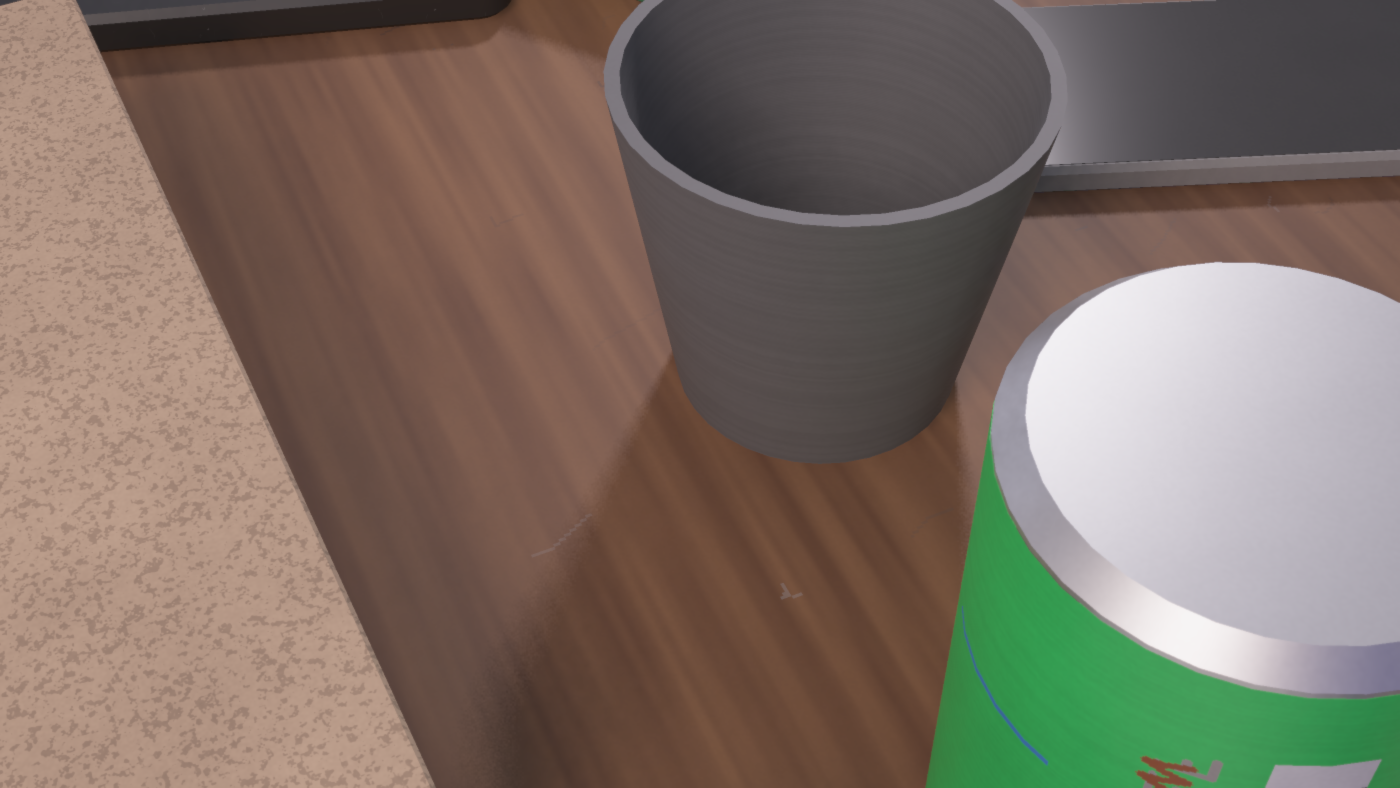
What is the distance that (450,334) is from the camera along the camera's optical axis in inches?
15.62

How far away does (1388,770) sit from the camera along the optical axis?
0.726 ft

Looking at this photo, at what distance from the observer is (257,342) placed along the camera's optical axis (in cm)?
39.5

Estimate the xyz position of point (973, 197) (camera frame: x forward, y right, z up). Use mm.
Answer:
(310, 48, 35)

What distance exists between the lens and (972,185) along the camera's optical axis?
37.1cm

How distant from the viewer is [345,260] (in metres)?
0.41

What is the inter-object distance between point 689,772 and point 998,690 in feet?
0.30

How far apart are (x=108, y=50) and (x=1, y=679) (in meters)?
0.24

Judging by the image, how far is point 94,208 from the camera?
346 millimetres

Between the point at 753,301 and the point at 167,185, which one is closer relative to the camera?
the point at 753,301

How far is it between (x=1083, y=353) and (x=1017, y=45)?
0.13m

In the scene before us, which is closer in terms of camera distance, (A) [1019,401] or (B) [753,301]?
(A) [1019,401]

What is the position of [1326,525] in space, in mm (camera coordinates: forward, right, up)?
(218, 77, -16)

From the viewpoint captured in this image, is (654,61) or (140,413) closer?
(140,413)

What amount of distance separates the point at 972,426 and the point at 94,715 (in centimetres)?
19.1

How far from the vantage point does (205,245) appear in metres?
0.42

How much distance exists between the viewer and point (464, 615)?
34.4 cm

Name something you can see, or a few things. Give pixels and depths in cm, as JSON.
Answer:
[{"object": "cup", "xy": [829, 138], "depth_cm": 38.8}]
